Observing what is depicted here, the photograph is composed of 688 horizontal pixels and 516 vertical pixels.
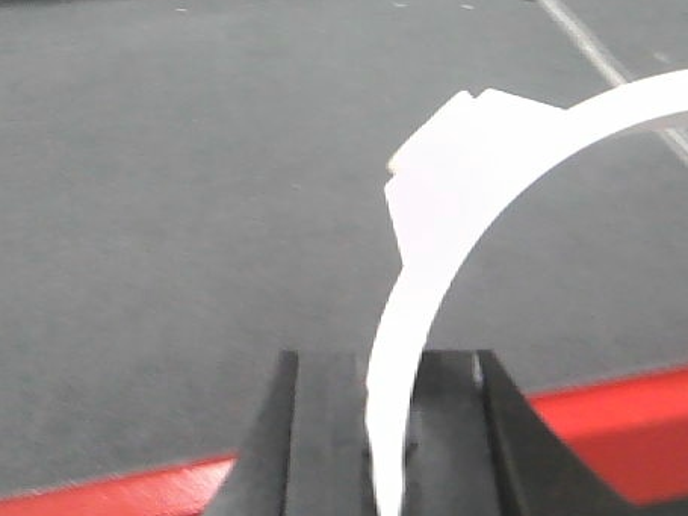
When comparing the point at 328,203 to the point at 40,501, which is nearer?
the point at 40,501

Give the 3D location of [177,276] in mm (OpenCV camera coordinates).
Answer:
(-129, 14, 594)

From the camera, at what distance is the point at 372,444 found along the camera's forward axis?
94mm

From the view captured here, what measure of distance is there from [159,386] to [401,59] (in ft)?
1.70

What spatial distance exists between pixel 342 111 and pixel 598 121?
0.69 meters

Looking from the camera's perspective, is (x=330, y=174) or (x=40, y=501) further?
(x=330, y=174)

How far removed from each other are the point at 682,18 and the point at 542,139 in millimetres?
933

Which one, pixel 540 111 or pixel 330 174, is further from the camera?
pixel 330 174

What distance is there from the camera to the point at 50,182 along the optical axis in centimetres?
71.0

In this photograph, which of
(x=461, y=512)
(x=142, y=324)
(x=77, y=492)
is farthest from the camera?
(x=142, y=324)

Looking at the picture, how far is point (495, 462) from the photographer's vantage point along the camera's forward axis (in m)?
0.09

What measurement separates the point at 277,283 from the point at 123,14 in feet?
2.02

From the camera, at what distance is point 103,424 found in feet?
1.52

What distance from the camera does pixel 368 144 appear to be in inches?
28.97

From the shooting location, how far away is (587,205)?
61.9cm

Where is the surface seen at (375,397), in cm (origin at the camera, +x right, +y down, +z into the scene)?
(0.4, 1.8, 9.9)

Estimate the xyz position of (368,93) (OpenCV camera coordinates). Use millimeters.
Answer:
(26, -181, 807)

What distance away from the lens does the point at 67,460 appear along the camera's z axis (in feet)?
1.45

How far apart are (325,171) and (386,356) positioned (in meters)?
0.60

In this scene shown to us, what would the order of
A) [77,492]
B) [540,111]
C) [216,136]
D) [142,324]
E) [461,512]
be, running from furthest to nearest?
[216,136]
[142,324]
[77,492]
[540,111]
[461,512]

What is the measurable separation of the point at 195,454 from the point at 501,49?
63.2cm

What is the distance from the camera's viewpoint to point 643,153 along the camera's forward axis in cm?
68.2

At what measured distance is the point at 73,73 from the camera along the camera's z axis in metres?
0.89
